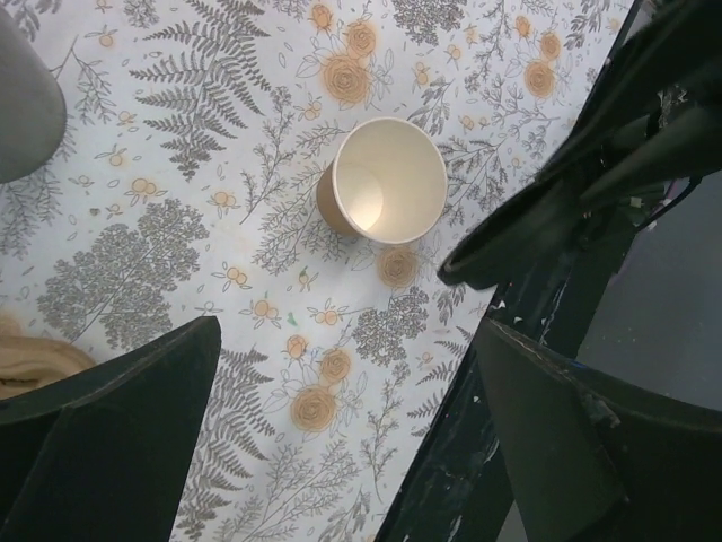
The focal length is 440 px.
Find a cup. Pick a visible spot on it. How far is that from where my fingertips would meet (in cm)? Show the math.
Where the fingertips would meet: pixel (348, 328), depth ≈ 14.9 cm
Cup: pixel (381, 189), depth ≈ 40.2 cm
Ahead = object depth − fingertip depth = 40.2 − 14.9 = 25.3 cm
Right of the fingertips ≈ 2.8 cm
Down from the fingertips ≈ -9.6 cm
Straight-line distance = √(ahead² + right² + down²) = √(25.3² + 2.8² + (-9.6)²) = 27.2 cm
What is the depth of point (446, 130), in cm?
42.6
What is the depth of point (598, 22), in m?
0.496
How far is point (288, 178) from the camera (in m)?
0.373
